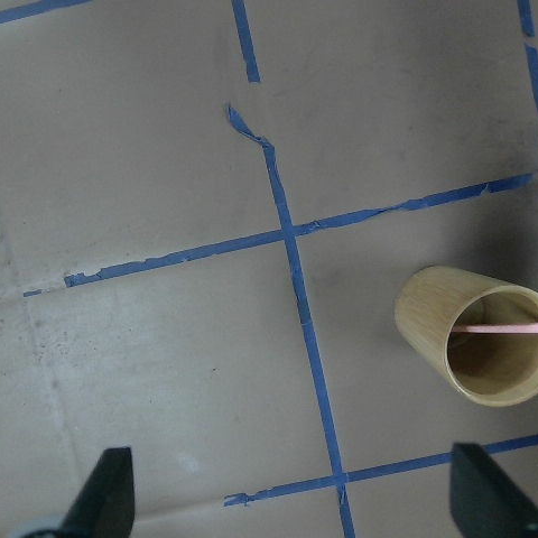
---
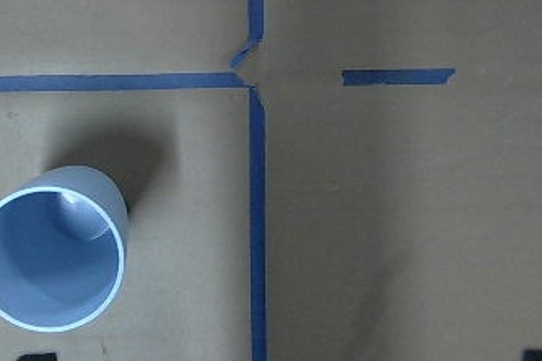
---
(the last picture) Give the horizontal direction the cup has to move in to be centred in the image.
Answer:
right
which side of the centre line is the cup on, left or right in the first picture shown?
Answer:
right
